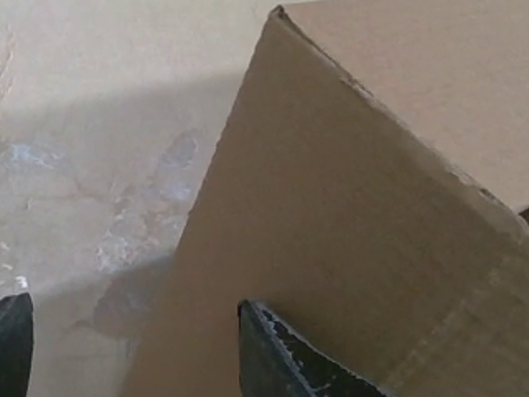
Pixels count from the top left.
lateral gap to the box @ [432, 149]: right 5.2 centimetres
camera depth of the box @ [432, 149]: 10.6 centimetres
